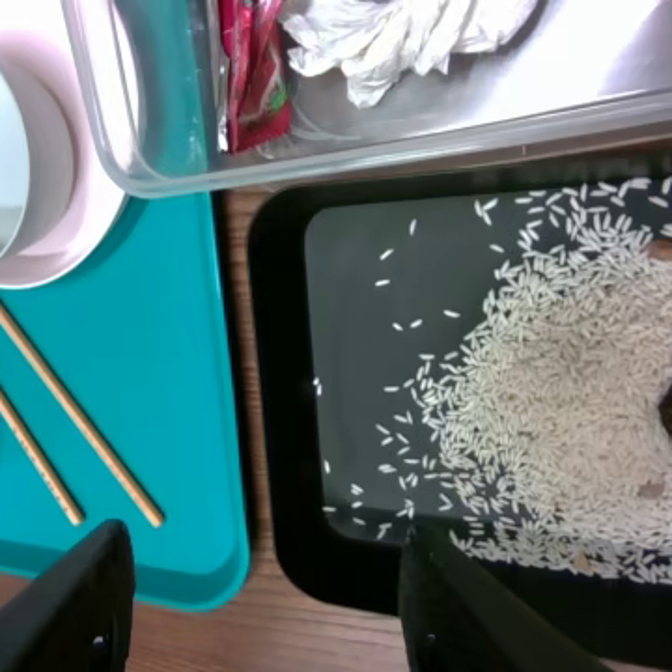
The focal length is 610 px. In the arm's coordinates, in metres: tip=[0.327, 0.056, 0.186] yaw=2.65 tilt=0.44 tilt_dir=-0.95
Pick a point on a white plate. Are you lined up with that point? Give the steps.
White plate: at (17, 28)
Spot straight below the gripper: (436, 320)
Error right in the picture ≈ -0.227 m
Error up in the picture ≈ 0.137 m
Picture right, in the arm's axes = (cos(yaw), sin(yaw)) = (cos(2.65), sin(2.65)) = (-0.882, 0.472)
Picture up, in the arm's axes = (-sin(yaw), cos(yaw)) = (-0.472, -0.882)
Move = error right * picture right + error up * picture up = -0.227 * (-0.882, 0.472) + 0.137 * (-0.472, -0.882) = (0.136, -0.228) m
Target = tip + move = (0.327, 0.056) + (0.136, -0.228) = (0.463, -0.172) m
Distance to move = sqrt(0.136^2 + (-0.228)^2) = 0.265 m
Lined up (within 0.02 m)? 0.265 >= 0.02, so no
